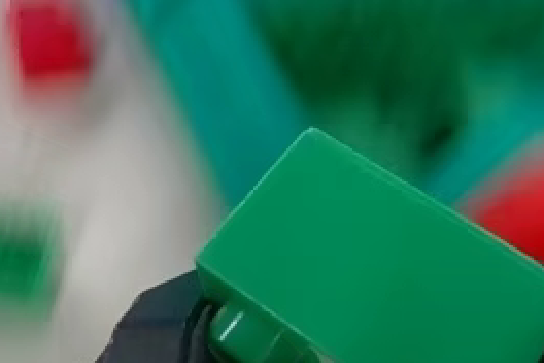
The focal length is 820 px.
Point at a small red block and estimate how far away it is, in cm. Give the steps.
Pixel: (44, 15)
Endpoints: (12, 39), (87, 27)
Apparent size = √((87 − 12)² + (39 − 27)²) = 76 px
Real size ≈ 2.2 cm
Distance = focal length × real size ÷ apparent size = 820 × 2.2 ÷ 76 = 23.7 cm
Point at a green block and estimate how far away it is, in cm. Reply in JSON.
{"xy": [369, 306], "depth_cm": 8.1}
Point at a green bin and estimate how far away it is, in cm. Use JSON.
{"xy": [503, 15], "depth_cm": 26.9}
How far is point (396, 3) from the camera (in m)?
0.25
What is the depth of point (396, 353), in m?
0.08
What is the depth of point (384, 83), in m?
0.23
